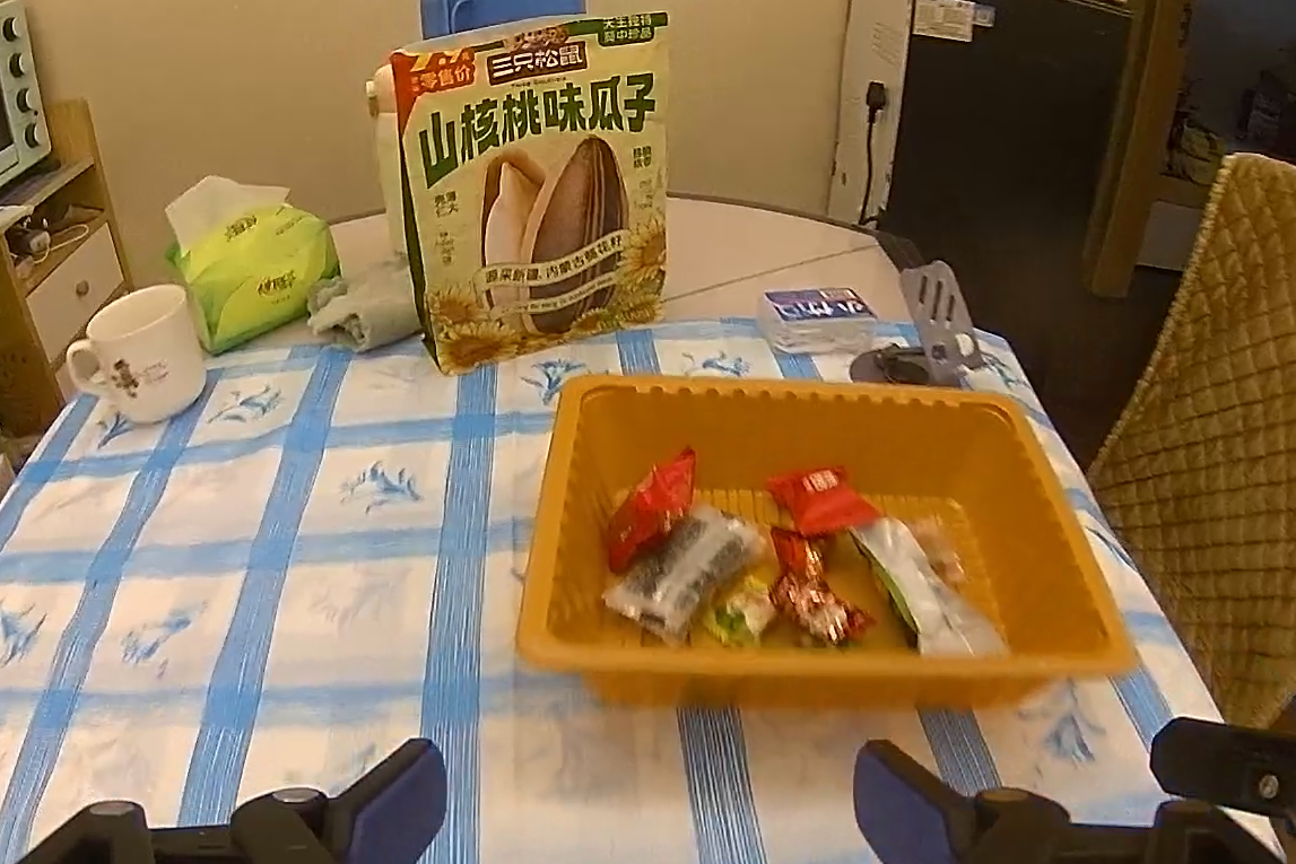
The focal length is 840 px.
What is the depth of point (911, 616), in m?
0.407
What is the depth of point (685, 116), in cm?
115.1
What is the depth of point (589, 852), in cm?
33.8
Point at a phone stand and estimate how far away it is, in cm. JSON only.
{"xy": [932, 331], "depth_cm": 55.0}
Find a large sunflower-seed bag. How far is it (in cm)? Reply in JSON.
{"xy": [537, 197], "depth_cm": 54.1}
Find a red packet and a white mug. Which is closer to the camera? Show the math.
Red packet: at (653, 522), depth ≈ 43.2 cm
White mug: at (141, 365), depth ≈ 52.3 cm
Compare the depths: 43.2 < 52.3
Closer: red packet
